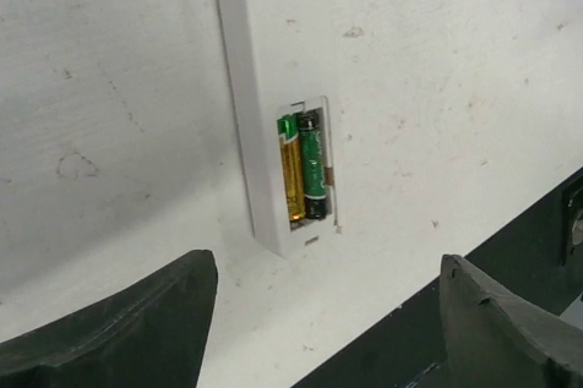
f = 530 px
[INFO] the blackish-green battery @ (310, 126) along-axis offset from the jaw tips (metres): 0.07
